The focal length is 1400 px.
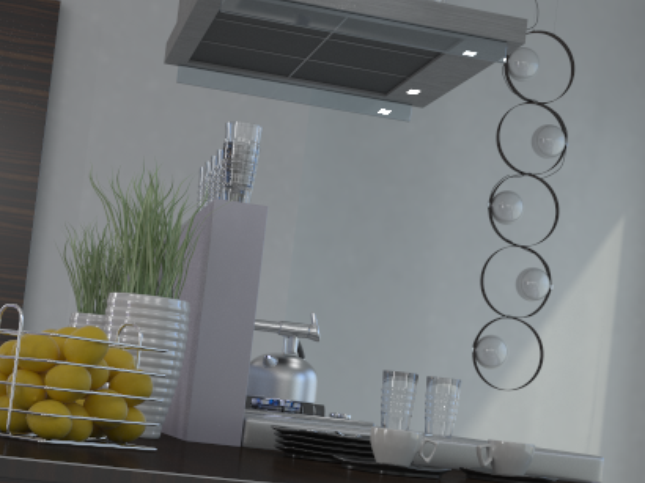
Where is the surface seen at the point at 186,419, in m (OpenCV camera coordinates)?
(-0.25, 0.33, 2.56)

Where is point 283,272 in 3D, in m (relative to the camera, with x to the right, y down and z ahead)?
(-0.17, 0.14, 6.07)

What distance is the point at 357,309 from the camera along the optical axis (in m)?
7.02

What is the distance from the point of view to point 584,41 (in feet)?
24.4

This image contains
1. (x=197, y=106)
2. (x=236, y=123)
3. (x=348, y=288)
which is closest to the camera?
(x=236, y=123)

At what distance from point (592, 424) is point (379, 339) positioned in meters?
1.24

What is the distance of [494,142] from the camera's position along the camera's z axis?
286 inches

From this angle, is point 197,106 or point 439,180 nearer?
point 197,106

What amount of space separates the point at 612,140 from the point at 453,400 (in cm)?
490

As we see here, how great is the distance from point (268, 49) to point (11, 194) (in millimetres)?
1785

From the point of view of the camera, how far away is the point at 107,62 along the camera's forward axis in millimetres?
5984

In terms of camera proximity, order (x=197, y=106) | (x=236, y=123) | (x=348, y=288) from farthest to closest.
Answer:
(x=348, y=288), (x=197, y=106), (x=236, y=123)

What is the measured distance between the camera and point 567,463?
268 centimetres

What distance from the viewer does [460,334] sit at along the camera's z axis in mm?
7129

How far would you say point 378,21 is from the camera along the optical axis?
3.91 m

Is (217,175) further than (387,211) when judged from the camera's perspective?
No

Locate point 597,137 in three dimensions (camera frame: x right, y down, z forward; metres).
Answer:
(1.45, -0.54, 7.40)

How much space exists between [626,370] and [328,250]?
1.73 meters

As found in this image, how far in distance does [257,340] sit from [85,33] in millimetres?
1475

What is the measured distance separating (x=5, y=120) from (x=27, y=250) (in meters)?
0.54

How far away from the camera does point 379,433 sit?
2057mm

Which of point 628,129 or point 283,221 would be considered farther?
point 628,129

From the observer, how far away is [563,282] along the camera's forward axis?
728 cm
